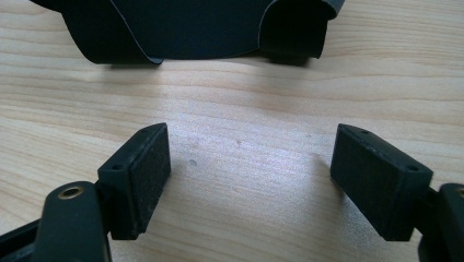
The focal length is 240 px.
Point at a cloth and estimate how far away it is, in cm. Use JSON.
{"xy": [192, 26], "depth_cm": 13.6}
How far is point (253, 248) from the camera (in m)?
0.092
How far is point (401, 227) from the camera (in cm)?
6.6
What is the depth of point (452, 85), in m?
0.130
